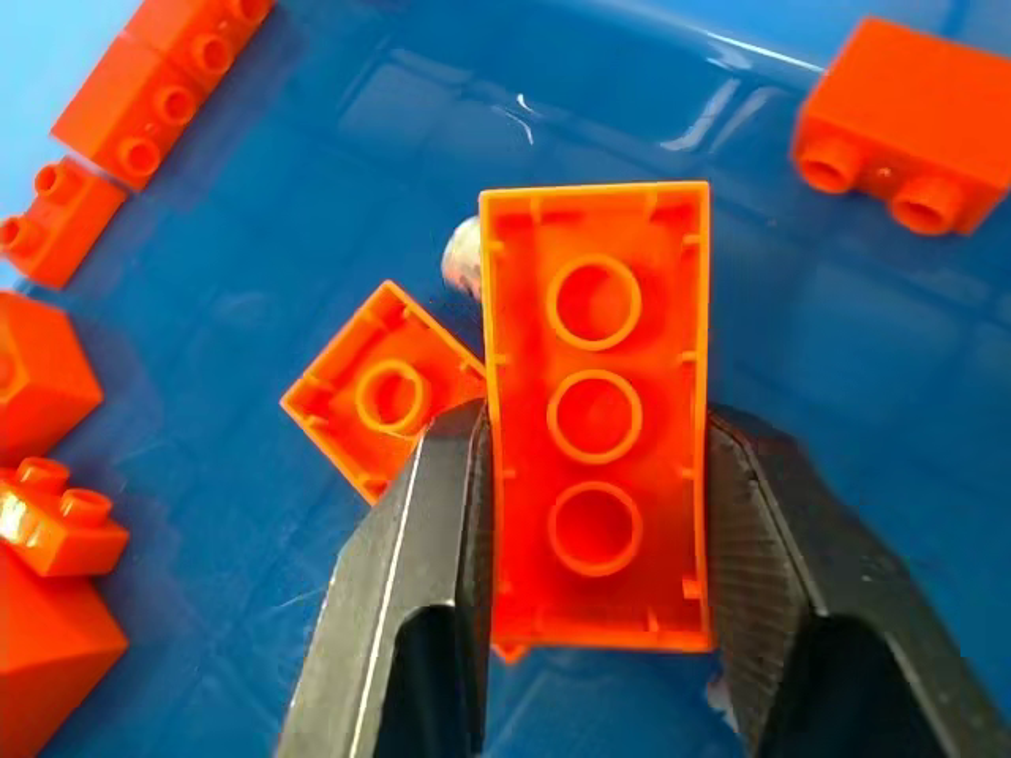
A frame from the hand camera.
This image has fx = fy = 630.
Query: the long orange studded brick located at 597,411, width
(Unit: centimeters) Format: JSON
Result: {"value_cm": 3.0}
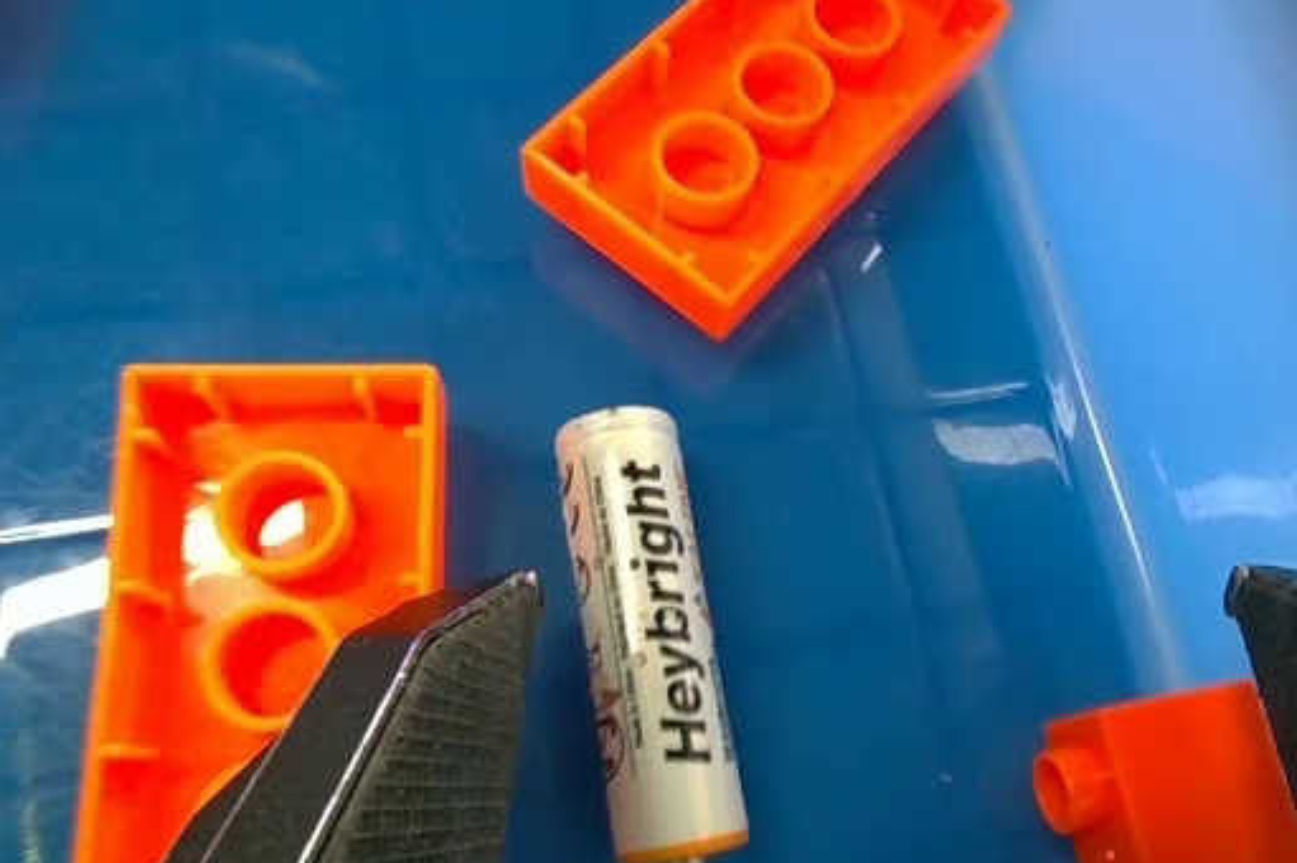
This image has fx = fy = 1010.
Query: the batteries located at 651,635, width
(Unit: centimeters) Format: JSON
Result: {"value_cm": 1.4}
